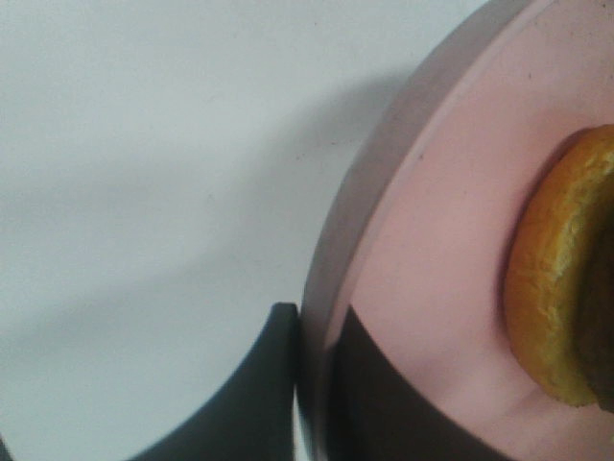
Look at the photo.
<question>What's the distance from my viewpoint to the burger at <552, 287>?
(A) 13.1 centimeters (B) 6.1 centimeters</question>
<answer>A</answer>
<question>What's the distance from my viewpoint to the spot at <554, 198>?
(A) 22.4 centimeters (B) 13.4 centimeters</question>
<answer>B</answer>
<question>For this image, determine the depth of the spot at <339, 101>.
(A) 13.2 centimeters (B) 25.7 centimeters</question>
<answer>B</answer>
